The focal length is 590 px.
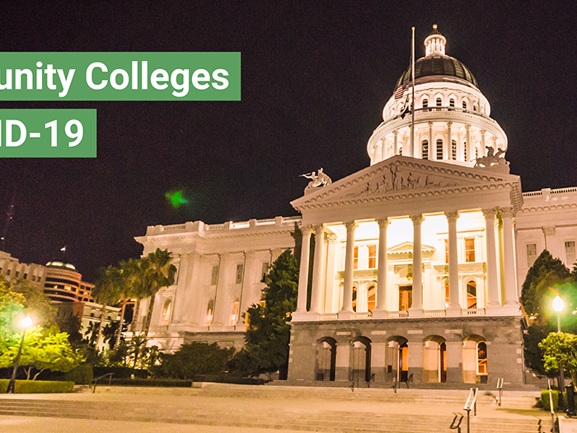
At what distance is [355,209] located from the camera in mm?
48577

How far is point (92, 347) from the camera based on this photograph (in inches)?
2049

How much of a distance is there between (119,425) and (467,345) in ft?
105

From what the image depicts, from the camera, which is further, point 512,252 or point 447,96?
point 447,96

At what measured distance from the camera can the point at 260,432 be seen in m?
19.3

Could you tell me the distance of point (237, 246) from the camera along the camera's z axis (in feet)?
213

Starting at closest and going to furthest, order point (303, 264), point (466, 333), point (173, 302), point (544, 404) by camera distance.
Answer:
point (544, 404) < point (466, 333) < point (303, 264) < point (173, 302)

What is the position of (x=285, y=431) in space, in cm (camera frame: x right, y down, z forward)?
(-11, 741, 2041)

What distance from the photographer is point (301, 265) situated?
48811 mm

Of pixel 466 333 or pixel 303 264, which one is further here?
pixel 303 264

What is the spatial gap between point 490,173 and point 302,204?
15.1 meters

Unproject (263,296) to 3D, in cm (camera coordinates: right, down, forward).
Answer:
(-218, 688, 5089)

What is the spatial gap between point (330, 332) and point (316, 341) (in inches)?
47.7

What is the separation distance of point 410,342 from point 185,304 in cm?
2891

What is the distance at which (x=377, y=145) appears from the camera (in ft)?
247

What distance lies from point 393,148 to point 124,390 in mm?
46530

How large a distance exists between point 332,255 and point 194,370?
15.2m

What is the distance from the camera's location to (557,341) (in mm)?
20511

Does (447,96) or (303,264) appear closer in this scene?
(303,264)

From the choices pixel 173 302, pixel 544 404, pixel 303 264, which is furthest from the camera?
pixel 173 302

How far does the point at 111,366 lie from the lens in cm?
4758

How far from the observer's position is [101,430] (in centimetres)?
1860

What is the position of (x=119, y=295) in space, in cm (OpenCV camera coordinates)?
(-1620, 757, 5587)
